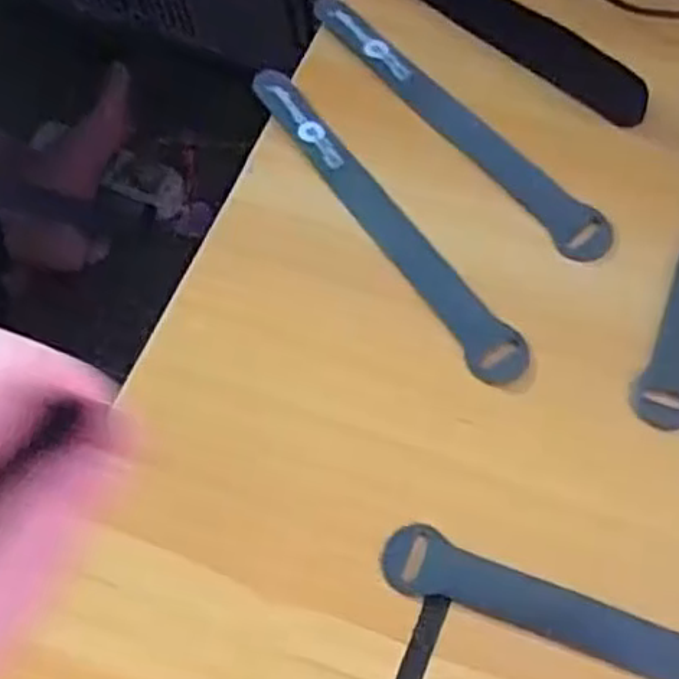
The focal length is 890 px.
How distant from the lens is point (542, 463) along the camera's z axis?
35.1 cm

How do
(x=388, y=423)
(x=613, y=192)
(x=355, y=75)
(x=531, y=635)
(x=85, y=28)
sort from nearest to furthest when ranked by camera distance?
(x=531, y=635) < (x=388, y=423) < (x=613, y=192) < (x=355, y=75) < (x=85, y=28)

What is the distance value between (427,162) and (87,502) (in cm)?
27.8

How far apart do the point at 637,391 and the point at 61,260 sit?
2.576ft

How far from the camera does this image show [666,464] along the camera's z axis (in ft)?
1.138

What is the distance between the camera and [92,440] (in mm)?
206

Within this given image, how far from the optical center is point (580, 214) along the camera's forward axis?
1.349 feet

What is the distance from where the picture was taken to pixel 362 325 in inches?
14.97

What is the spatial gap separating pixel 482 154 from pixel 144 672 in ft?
0.902

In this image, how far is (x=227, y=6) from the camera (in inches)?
39.99

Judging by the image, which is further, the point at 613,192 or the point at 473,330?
the point at 613,192

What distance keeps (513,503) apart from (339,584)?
0.074 meters

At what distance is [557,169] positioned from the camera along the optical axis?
429 mm

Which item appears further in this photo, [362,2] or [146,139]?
[146,139]

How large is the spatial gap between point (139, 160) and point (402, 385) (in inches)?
29.60

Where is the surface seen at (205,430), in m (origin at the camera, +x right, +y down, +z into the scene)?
(-0.051, 0.035, 0.348)

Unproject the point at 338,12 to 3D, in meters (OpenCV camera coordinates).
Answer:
(0.000, -0.176, 0.487)

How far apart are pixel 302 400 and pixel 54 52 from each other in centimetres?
70.4

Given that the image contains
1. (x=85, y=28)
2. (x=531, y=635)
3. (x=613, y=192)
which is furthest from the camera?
(x=85, y=28)

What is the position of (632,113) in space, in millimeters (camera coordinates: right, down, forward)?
(148, -114, 440)

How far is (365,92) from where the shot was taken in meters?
0.459

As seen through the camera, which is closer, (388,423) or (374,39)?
(388,423)

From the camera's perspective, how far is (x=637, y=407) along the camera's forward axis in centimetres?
36.3
